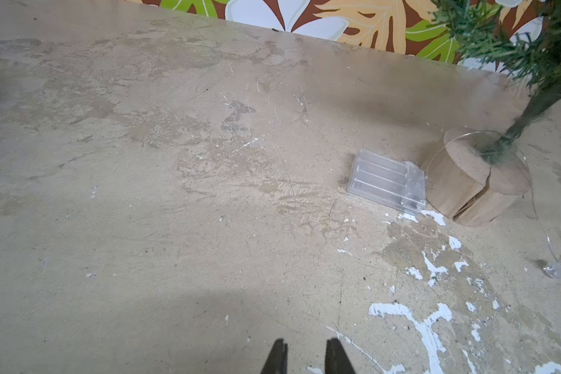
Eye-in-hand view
[request] If the gripper moves 300 mm in the direction it points, is it still short of the single bulb near (557, 268), or not?
[reply] No
[request] Check: the single bulb near (557, 268) lies to the left of the end effector?
[reply] No
